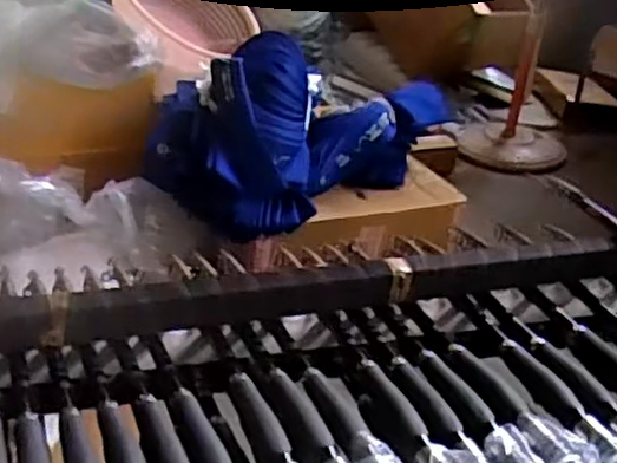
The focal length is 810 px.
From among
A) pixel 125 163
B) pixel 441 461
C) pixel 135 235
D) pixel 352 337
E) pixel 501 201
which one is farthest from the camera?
pixel 501 201

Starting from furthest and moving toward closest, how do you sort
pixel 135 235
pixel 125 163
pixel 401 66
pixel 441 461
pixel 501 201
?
pixel 401 66
pixel 501 201
pixel 125 163
pixel 135 235
pixel 441 461

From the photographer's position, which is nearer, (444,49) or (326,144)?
(326,144)

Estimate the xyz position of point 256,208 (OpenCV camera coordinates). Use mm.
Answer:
(-98, -43, 1517)

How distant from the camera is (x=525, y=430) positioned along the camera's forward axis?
0.632 metres

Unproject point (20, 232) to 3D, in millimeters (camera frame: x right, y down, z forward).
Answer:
(-572, 1, 1601)

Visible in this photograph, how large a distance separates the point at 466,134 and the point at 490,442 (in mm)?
2101

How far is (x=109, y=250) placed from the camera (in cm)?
163.9

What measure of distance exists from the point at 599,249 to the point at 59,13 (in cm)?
126.0

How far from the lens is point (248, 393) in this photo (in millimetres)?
648

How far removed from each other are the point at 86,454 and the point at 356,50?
7.618 ft

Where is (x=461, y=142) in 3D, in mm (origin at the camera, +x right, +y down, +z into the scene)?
(501, -291, 2637)

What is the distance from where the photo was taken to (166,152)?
1528mm

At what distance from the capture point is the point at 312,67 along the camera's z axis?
2.663m

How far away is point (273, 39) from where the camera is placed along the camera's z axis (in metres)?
1.643

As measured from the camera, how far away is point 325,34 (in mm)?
2657

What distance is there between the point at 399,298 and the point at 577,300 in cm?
20.6

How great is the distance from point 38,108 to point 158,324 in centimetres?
107.4

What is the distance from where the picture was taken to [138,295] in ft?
2.257

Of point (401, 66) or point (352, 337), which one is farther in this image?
point (401, 66)

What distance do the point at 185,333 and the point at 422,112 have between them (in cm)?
113.1

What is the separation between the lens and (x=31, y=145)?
1.673 meters

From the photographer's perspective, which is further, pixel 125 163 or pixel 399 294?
pixel 125 163
